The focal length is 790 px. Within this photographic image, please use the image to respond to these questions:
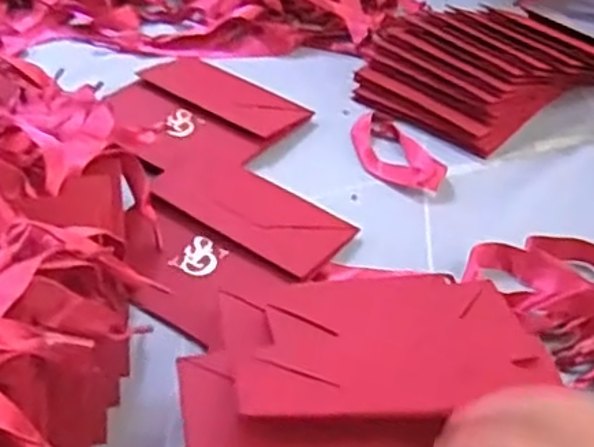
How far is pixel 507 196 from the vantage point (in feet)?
1.991

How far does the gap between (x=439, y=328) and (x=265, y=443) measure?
0.406 ft

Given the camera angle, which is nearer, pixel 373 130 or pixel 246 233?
pixel 246 233

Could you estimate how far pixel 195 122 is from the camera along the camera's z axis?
25.90 inches

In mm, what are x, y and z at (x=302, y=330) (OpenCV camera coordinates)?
(4, 58, 435)

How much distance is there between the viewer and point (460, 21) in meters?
0.713

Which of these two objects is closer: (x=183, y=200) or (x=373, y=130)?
(x=183, y=200)

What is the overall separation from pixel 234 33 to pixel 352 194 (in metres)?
0.274

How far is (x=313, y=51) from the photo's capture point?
0.787 metres

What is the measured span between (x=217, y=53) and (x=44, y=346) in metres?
0.497

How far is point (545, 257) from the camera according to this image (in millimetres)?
522

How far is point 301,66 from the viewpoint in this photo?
2.514ft

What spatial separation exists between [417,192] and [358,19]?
10.60 inches

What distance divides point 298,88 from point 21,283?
0.412 meters

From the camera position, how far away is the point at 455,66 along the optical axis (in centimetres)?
67.4

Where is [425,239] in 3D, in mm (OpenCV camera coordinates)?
(93, 12, 563)

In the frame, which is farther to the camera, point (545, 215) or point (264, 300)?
point (545, 215)

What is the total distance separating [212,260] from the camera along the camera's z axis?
0.536 meters

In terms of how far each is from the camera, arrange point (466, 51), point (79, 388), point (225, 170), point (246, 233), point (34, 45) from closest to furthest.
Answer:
point (79, 388) < point (246, 233) < point (225, 170) < point (466, 51) < point (34, 45)

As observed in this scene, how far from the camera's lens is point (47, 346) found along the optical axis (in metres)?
0.340

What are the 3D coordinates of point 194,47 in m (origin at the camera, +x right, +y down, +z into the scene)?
(-0.100, -0.174, 0.791)

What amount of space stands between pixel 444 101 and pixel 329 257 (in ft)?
0.699

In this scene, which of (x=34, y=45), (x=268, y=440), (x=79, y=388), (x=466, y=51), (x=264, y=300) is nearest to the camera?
(x=268, y=440)
